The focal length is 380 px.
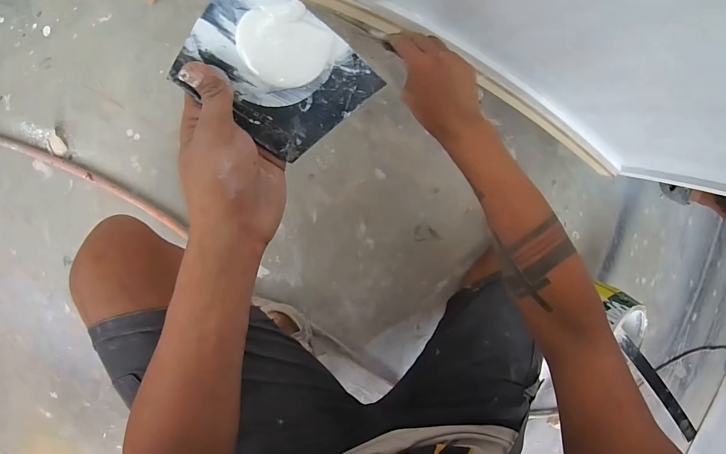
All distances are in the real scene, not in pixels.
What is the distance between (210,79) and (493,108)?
1.826 feet

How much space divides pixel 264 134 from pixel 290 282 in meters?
0.369

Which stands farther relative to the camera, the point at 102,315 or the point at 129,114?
the point at 129,114

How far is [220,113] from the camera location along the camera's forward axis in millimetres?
220

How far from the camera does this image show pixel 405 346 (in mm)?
690

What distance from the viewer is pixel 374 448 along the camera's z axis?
0.361 metres

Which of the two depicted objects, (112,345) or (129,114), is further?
(129,114)

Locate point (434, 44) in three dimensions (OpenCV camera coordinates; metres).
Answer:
(0.086, -0.210, 0.392)

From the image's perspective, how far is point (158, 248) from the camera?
296 millimetres

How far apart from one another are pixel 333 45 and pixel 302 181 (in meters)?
0.322

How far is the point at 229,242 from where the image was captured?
0.230 meters

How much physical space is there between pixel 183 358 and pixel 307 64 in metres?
0.231

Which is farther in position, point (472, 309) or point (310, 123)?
point (472, 309)

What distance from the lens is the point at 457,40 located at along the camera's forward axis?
47.3 cm

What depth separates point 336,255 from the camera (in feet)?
2.014

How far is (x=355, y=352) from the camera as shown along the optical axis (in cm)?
65.7

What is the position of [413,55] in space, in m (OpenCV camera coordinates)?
(0.059, -0.189, 0.383)

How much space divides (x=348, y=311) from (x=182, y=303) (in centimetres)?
42.7

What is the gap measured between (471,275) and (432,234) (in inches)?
3.97

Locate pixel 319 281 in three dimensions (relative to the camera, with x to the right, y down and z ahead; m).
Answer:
(-0.071, 0.091, 0.614)

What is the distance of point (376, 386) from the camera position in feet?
2.256
